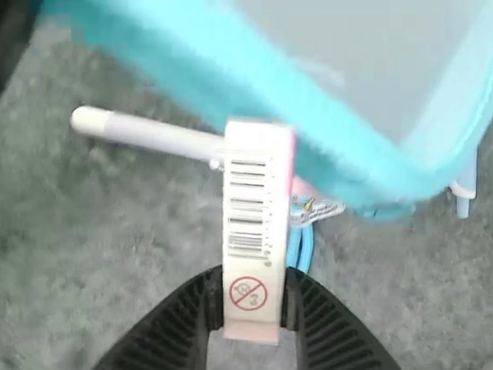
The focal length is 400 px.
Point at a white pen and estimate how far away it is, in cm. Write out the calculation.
Location: (145, 134)
Edge pixels: (144, 148), (151, 120)
Size in pixels = sqrt((151 - 144)^2 + (148 - 120)^2) = 29 px
True size ≈ 1.3 cm
Distance = focal length * true size / size in pixels = 400 * 1.3 / 29 = 17.9 cm
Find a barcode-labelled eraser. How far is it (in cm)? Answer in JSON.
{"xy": [250, 224], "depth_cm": 10.4}
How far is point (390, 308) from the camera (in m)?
0.225
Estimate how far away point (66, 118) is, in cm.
18.6
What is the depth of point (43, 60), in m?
0.178
